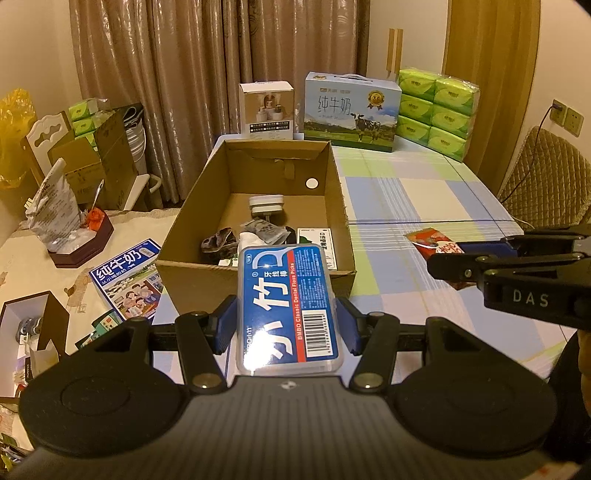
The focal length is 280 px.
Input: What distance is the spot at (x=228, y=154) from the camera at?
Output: Roughly 53.7 cm from the viewpoint.
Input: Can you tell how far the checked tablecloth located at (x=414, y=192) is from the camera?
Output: The depth is 62.0 cm.
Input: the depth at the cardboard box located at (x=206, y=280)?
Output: The depth is 28.1 cm.
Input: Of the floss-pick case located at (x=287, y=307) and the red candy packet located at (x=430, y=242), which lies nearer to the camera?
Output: the floss-pick case
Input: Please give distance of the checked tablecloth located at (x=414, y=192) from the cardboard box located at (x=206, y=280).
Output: Around 54.2 cm, point to point.
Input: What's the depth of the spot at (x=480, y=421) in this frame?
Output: About 3.7 cm.
